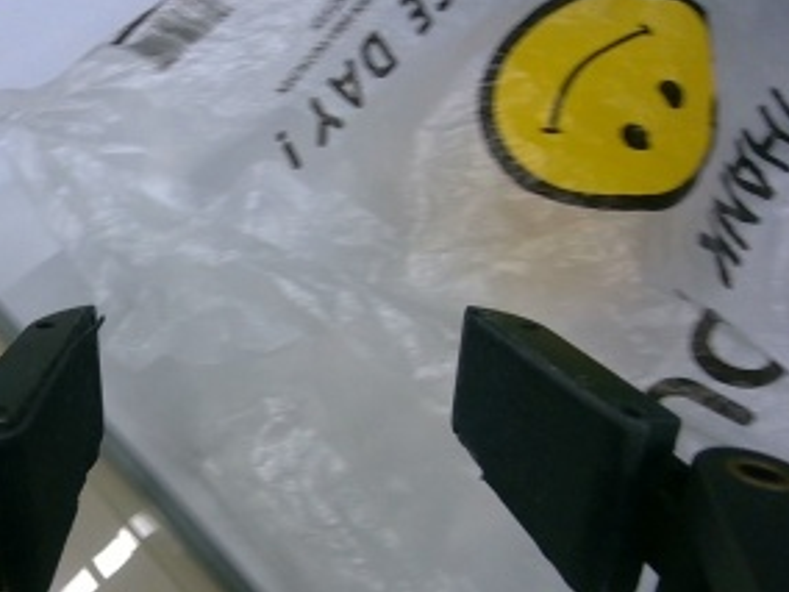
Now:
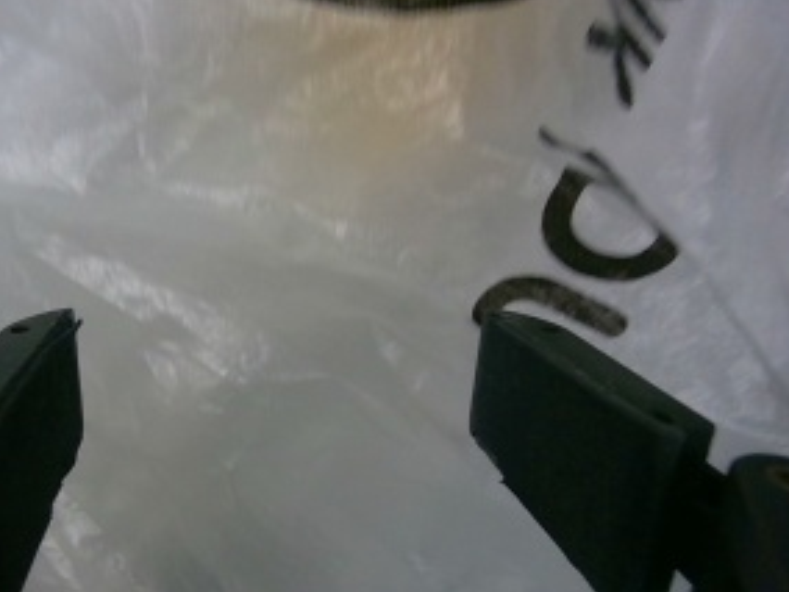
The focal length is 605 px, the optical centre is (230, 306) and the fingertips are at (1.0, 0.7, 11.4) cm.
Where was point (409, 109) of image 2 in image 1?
[602, 262]
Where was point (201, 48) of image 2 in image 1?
[462, 213]
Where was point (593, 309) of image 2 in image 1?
[728, 405]
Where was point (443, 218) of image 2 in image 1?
[621, 332]
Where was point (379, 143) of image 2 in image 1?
[574, 282]
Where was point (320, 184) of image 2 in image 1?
[537, 303]
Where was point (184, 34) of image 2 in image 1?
[453, 203]
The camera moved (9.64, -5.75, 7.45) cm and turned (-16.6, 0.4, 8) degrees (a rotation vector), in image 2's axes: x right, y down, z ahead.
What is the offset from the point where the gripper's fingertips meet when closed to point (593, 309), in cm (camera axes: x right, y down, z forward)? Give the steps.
Match in image 1: (728, 405)
Lens distortion: small
Corrected for the turn = (728, 405) rotated by (16.6, -0.4, -8) degrees = (723, 158)
Shift in y = 158 - 309 = -151 px
Pixels from centre = 158 - 306 = -148 px
Depth = (focal length · move down - pixels from centre · move ahead) / shift = (605 · (-5.75) - (-148) · 7.45) / (-151) = (-3478.75 - (-1102.6)) / (-151) = -2376.15 / (-151) = 15.7 cm
Right of the camera = (x - centre x) · depth / focal length = (593 - 230) · 15.7 / 605 = 9.4 cm
Down from the camera = (y - centre y) · depth / focal length = (309 - 306) · 15.7 / 605 = 0.1 cm
Offset = (right, down, depth) - fingertips = (9.4, 0.1, 15.7) - (1.0, 0.7, 11.4) = (8.4, -0.6, 4.3) cm
Is that point where the fingertips would close? no
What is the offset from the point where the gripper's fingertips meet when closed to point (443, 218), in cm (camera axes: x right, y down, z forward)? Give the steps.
Match in image 1: (621, 332)
Lens distortion: small
Corrected for the turn = (621, 332) rotated by (16.6, -0.4, -8) degrees = (619, 97)
Shift in x = 619 - 443 = 176 px
Pixels from centre = 619 - 230 = 389 px
Depth = (focal length · move right - pixels from centre · move ahead) / shift = (605 · 9.64 - 389 · 7.45) / 176 = (5832.2 - 2898.05) / 176 = 2934.15 / 176 = 16.7 cm
Right of the camera = (x - centre x) · depth / focal length = (443 - 230) · 16.7 / 605 = 5.9 cm
Down from the camera = (y - centre y) · depth / focal length = (218 - 306) · 16.7 / 605 = -2.4 cm
Offset = (right, down, depth) - fingertips = (5.9, -2.4, 16.7) - (1.0, 0.7, 11.4) = (4.9, -3.1, 5.3) cm
Is that point where the fingertips would close? no
